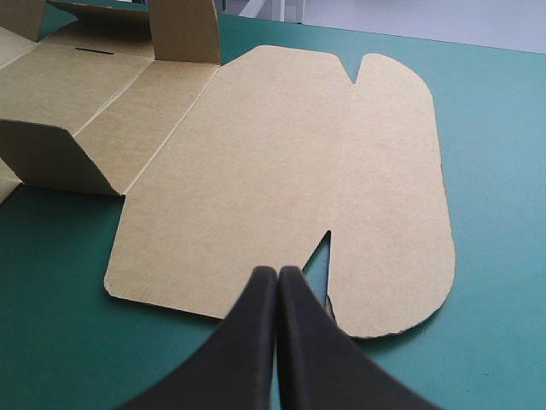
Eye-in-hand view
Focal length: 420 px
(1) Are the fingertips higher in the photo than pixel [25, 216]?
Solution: no
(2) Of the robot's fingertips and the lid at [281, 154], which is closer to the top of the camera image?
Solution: the lid at [281, 154]
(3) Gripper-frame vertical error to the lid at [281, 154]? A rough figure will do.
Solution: 2 in down
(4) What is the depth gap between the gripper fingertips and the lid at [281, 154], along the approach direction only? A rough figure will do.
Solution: 12 in
